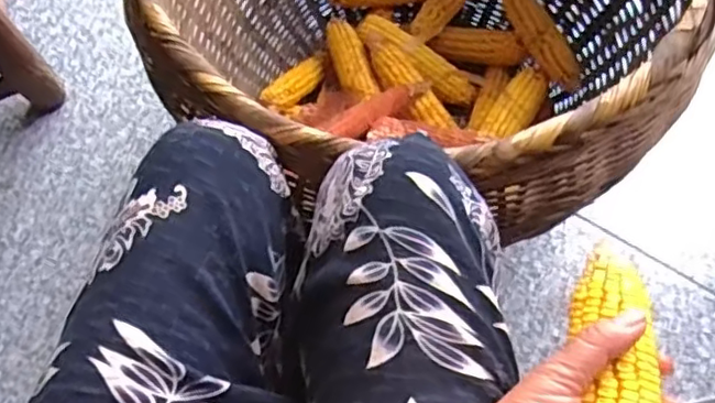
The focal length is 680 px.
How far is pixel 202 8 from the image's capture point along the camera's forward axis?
0.756 m

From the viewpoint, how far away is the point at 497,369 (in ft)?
1.204

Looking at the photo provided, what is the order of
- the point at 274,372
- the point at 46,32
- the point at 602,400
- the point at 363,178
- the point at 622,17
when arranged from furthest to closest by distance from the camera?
1. the point at 46,32
2. the point at 622,17
3. the point at 274,372
4. the point at 363,178
5. the point at 602,400

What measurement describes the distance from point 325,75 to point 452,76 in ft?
0.523

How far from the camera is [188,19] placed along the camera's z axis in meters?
0.738

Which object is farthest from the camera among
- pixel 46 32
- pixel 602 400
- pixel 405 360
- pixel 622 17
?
pixel 46 32

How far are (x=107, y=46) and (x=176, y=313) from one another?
2.140 ft

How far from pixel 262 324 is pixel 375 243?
0.119 metres

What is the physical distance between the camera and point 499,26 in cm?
88.9

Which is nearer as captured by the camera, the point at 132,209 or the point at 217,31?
the point at 132,209

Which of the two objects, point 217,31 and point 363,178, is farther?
point 217,31

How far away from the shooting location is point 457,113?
834 millimetres

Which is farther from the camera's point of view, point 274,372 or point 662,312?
point 662,312

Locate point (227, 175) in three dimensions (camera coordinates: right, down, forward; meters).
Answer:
(-0.083, -0.016, 0.437)

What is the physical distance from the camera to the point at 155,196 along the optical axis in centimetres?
42.6

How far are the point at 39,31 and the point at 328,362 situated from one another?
770 mm

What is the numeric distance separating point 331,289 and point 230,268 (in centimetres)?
7.1

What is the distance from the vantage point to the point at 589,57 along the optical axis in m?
0.802

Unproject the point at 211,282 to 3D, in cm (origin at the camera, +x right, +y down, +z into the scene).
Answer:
(-8.8, 4.9, 41.3)

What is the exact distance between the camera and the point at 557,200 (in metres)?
0.526

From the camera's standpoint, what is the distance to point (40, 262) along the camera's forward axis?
82.6cm

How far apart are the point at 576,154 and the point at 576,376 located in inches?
8.45

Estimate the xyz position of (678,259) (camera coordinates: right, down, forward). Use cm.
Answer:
(38.2, 6.9, 80.6)
